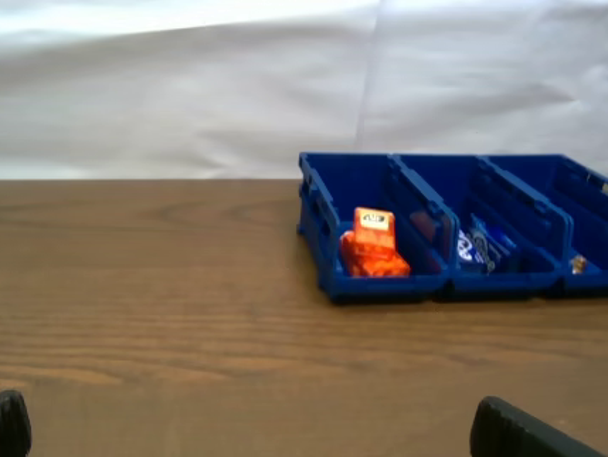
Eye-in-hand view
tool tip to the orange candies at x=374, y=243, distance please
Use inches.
13.0 inches.
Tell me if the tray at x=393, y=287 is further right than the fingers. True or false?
True.
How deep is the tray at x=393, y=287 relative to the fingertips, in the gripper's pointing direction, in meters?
0.259 meters.
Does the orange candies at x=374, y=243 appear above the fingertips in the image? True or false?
True.
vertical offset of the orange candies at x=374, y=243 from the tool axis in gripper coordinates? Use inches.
Down 3.8 inches.
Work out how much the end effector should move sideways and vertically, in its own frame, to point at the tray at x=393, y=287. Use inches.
Right 4.2 inches, down 4.6 inches.
